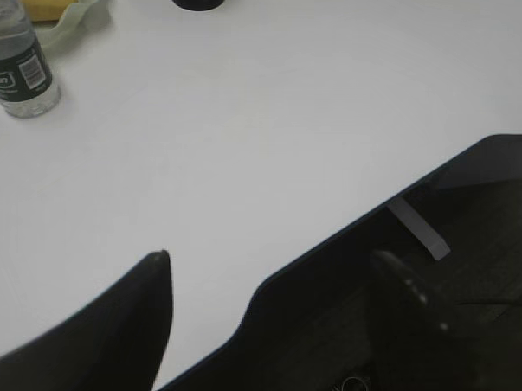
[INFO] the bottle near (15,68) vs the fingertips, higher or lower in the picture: higher
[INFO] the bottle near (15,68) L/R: left
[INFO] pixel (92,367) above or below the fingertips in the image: below
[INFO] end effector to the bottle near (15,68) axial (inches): 12
